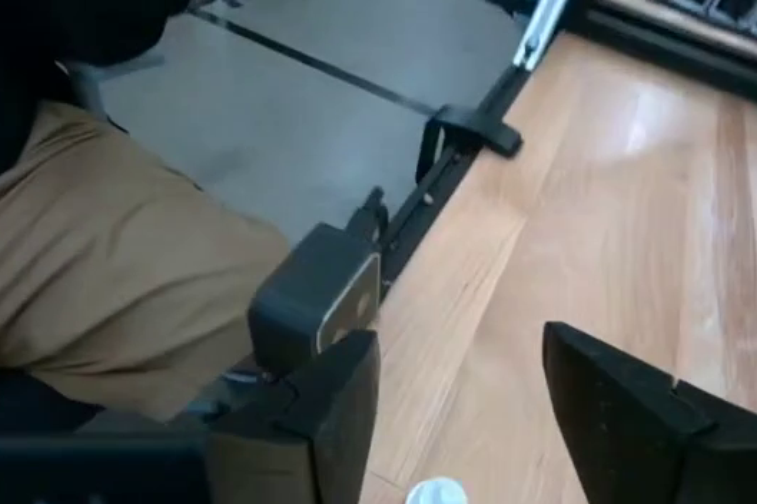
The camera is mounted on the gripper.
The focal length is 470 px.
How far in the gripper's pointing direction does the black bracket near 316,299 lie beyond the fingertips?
35 millimeters.
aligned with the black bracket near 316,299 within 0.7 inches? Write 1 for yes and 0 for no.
0
